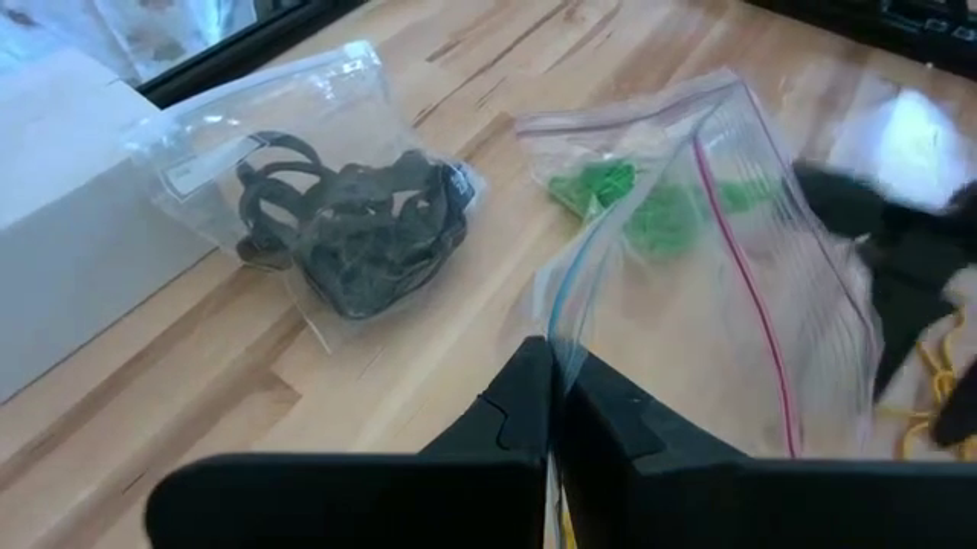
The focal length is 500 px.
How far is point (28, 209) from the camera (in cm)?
20.6
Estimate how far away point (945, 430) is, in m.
0.217
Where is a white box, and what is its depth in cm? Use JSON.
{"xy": [93, 249], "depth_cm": 23.4}
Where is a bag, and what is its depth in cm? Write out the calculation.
Location: (299, 176)
Opposite edges: (229, 84), (406, 296)
Span in the image = sqrt((406 - 229)^2 + (296 - 84)^2) = 276 px
True span: about 14.7 cm
Distance = focal length * true span / span in the image = 500 * 14.7 / 276 = 26.6 cm
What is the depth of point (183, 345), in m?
0.261
